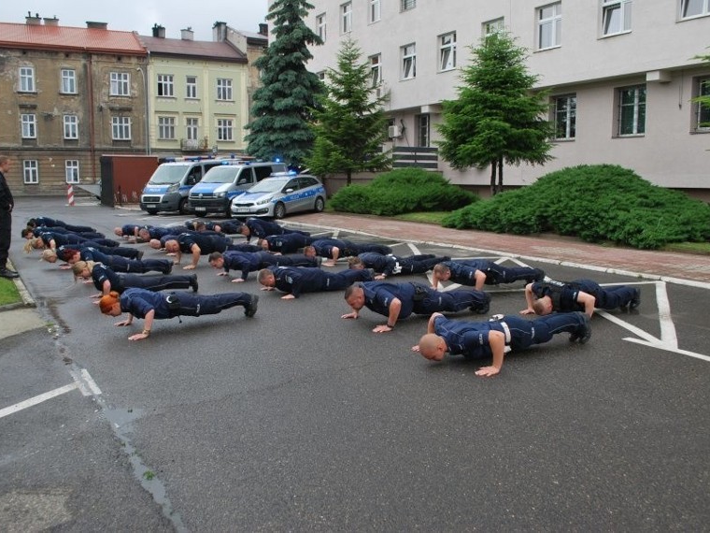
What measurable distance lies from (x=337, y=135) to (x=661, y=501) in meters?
27.4

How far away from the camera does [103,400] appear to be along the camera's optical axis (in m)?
5.84

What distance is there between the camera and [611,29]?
23437 mm

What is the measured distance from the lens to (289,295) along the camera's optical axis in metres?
10.3

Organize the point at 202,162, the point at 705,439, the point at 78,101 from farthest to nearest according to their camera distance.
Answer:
the point at 78,101 → the point at 202,162 → the point at 705,439

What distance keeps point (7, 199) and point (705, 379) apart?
10843 mm

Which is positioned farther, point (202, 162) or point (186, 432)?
point (202, 162)

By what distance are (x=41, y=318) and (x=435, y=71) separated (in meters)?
25.5

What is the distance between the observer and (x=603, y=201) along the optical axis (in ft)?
54.6

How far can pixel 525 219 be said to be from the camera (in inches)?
717

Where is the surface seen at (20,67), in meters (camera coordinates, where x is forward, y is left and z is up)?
(55.87, 26.32, 15.60)

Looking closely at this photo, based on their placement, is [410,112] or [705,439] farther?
[410,112]

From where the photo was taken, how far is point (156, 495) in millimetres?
4058

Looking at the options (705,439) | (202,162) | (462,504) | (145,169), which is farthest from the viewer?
(145,169)

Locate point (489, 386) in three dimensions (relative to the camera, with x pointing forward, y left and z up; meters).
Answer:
(5.92, -1.12, -1.01)

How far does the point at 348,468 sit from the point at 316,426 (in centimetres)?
77

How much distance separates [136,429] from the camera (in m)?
5.12

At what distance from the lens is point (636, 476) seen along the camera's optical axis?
416cm

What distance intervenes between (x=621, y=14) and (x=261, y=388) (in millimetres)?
21485

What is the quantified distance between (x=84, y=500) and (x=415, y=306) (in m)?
4.84

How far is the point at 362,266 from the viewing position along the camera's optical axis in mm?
10882

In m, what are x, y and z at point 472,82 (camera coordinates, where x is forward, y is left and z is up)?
(21.98, -3.65, 5.71)

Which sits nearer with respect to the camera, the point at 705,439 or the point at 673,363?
the point at 705,439
